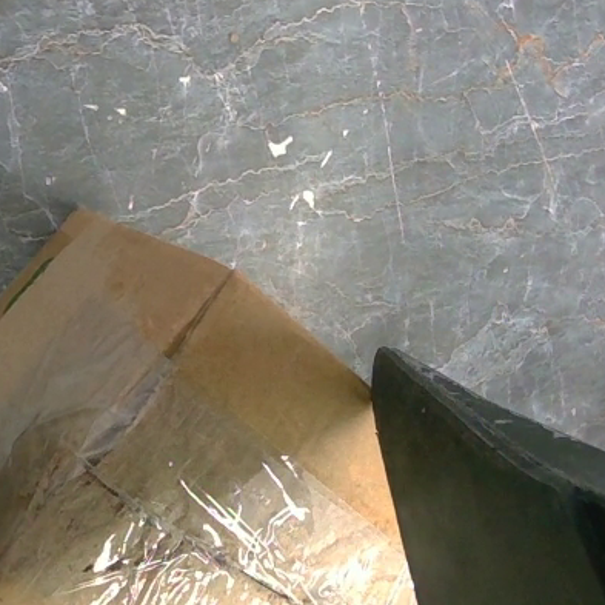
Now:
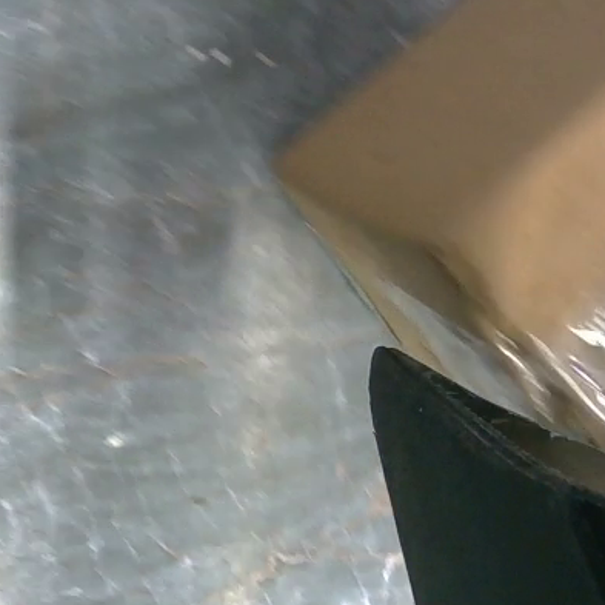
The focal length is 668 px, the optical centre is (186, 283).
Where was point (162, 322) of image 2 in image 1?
out of view
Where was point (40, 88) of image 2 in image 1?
out of view
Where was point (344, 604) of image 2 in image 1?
out of view
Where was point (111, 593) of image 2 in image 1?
out of view
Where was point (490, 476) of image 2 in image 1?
on the gripper
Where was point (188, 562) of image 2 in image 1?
out of view
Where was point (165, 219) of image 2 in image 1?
out of view
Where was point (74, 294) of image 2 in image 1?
out of view
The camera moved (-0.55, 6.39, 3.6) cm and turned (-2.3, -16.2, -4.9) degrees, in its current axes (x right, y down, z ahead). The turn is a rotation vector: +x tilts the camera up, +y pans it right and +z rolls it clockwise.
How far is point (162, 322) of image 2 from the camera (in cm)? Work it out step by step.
Match in image 1: out of view, so can't triangulate
Estimated depth ~ 22.3 cm
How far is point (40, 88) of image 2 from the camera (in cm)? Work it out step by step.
Match in image 1: out of view, so can't triangulate
Estimated depth ~ 19.8 cm
